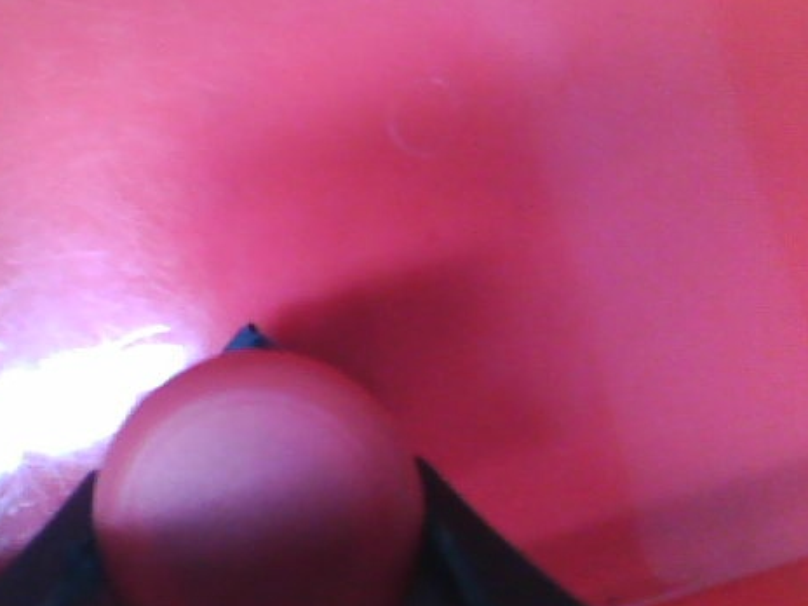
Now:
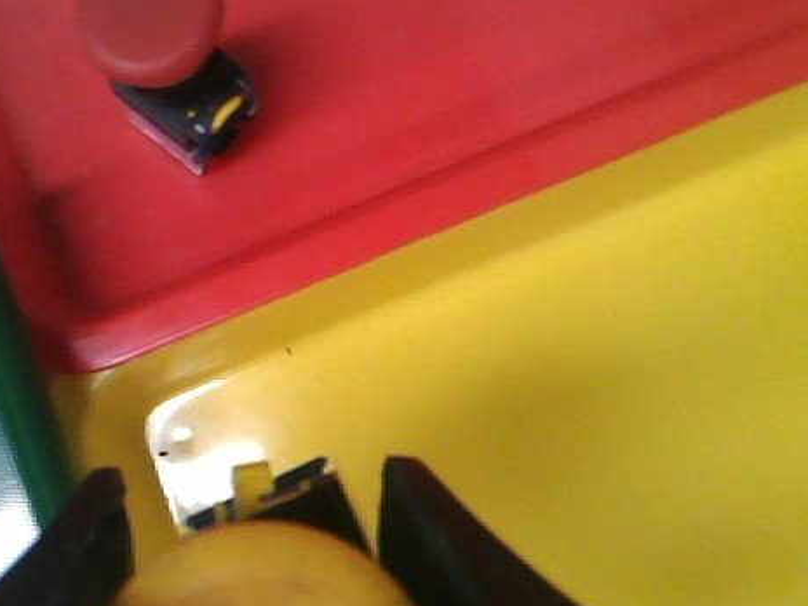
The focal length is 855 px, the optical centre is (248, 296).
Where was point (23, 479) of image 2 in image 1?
out of view
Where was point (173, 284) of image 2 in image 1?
out of view
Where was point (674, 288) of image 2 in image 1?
out of view
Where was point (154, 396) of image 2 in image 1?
out of view
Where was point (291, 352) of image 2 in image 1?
out of view
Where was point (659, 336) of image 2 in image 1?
out of view
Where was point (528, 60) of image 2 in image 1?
out of view
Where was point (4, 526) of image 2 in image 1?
out of view
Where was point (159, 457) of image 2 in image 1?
out of view
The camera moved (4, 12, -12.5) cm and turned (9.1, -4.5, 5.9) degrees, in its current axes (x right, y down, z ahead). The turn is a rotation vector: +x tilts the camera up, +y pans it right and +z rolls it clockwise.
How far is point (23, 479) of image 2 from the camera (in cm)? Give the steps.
In image 1: out of view, so can't triangulate
Depth ≈ 20.9 cm
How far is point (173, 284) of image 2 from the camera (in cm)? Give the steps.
In image 1: out of view, so can't triangulate
Depth ≈ 26.8 cm
